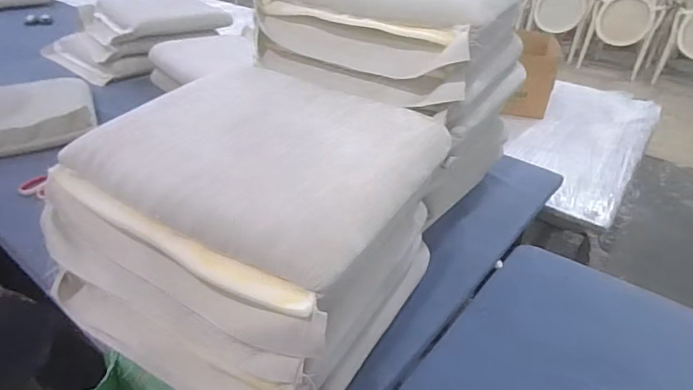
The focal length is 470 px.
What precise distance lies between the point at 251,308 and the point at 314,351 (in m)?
0.085

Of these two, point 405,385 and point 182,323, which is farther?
point 405,385

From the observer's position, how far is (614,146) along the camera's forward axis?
5.559 ft

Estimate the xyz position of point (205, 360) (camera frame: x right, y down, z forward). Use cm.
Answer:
(-17.6, 20.6, 57.6)

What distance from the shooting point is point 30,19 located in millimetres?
2066

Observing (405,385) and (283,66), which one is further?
(283,66)

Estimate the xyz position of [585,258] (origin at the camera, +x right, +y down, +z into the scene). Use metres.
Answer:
(0.719, 0.192, 1.409)

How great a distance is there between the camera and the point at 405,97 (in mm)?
759

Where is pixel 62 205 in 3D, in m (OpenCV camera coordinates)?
(-0.391, 0.015, 0.634)

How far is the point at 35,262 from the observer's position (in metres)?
0.887

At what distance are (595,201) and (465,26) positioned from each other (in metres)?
0.941

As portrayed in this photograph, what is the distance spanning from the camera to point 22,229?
926 millimetres

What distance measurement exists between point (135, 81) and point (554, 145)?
1516mm

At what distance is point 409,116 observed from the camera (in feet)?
2.234

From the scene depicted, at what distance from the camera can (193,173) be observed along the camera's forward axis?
0.559 m

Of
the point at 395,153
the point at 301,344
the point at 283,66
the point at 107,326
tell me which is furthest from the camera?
the point at 283,66

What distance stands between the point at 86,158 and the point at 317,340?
38.5 cm

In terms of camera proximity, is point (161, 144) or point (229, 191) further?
point (161, 144)

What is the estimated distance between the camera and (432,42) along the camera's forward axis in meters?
0.717

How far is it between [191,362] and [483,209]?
0.723 m

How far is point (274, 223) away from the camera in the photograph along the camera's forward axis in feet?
1.626

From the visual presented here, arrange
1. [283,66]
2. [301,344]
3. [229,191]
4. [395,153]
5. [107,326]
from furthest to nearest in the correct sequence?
[283,66], [107,326], [395,153], [229,191], [301,344]

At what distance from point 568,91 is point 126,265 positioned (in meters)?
2.006
